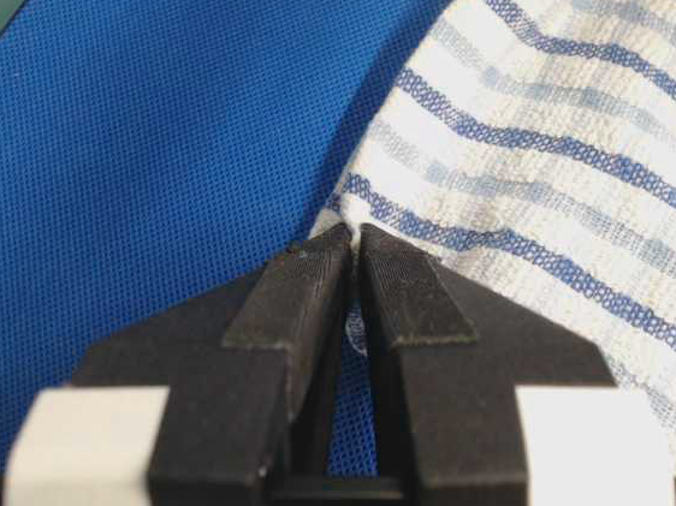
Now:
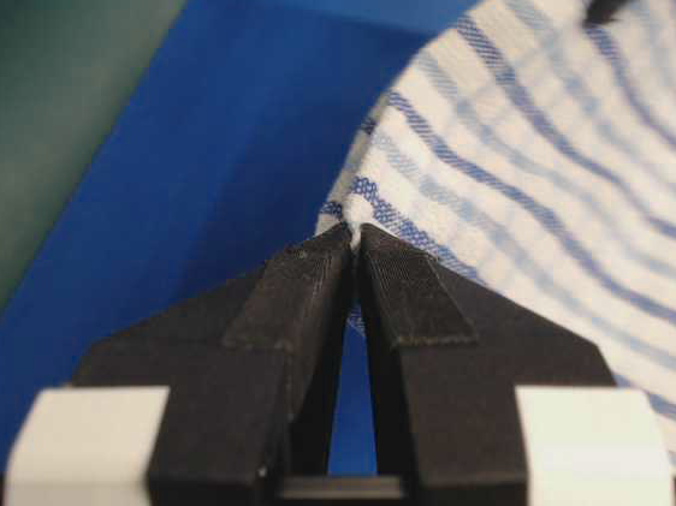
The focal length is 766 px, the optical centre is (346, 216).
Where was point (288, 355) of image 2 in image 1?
on the gripper
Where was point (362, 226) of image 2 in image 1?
moved
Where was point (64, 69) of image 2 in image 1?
out of view
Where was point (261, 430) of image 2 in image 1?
on the gripper
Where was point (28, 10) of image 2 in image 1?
out of view
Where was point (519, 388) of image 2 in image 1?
on the gripper
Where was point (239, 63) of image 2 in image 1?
out of view
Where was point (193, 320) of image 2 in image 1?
on the gripper
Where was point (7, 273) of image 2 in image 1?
out of view
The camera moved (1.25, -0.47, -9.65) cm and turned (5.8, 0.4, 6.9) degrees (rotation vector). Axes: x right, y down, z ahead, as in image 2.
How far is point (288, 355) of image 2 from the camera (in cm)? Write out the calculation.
In image 1: it moves with the camera, so can't triangulate
Depth by eye ≈ 9.2 cm
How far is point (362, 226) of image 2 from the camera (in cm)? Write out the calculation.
In image 1: it moved, so can't triangulate
Depth by eye ≈ 15.8 cm
